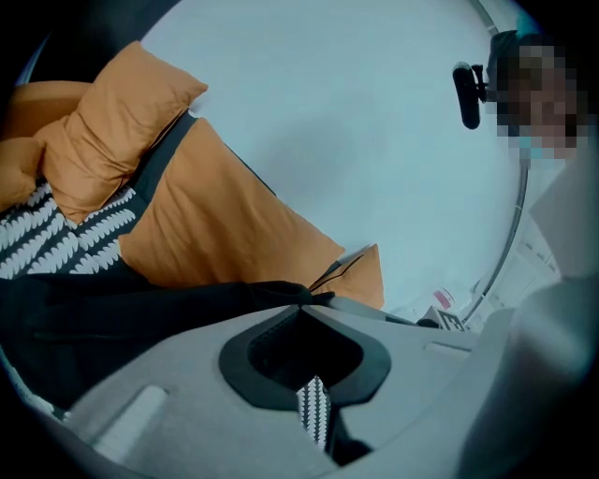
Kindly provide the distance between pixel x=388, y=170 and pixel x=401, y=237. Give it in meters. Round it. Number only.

0.34

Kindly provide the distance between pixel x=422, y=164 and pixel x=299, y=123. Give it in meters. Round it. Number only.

0.52

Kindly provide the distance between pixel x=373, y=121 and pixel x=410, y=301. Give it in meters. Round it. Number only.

1.25

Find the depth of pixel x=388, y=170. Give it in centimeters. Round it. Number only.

45

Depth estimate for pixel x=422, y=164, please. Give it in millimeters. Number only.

439

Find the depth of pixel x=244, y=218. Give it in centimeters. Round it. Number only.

28

